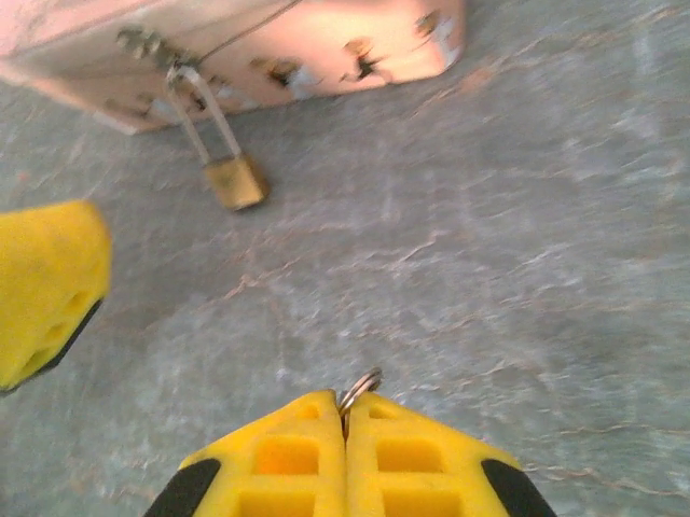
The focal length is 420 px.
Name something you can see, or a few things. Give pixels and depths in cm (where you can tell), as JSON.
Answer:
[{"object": "little silver key ring", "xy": [361, 386]}, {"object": "padlock", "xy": [234, 181], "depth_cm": 21.8}, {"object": "bench", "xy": [519, 215], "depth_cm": 17.0}]

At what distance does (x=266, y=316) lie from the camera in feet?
0.714

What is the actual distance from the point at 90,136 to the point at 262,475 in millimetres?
346

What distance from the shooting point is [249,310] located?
22.3cm

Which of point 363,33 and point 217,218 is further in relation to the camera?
point 217,218

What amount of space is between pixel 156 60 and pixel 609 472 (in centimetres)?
24.6

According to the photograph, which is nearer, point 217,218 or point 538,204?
point 538,204

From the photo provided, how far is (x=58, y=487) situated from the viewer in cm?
26.9

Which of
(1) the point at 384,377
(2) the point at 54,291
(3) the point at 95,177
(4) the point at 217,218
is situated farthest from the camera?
(3) the point at 95,177

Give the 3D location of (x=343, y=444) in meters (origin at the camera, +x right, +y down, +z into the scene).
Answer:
(-0.001, 0.031, 0.069)

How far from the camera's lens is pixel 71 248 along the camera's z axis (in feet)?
0.419

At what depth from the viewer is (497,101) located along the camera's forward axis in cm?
18.1

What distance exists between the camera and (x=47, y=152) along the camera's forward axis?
1.137 feet

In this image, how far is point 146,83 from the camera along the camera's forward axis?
22.2 cm

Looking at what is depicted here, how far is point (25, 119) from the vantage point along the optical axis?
0.375 metres

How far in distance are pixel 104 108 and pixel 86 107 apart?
0.011 meters

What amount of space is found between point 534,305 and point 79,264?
6.25 inches

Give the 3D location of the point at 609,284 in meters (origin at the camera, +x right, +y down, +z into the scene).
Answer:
(0.094, 0.011, 0.151)
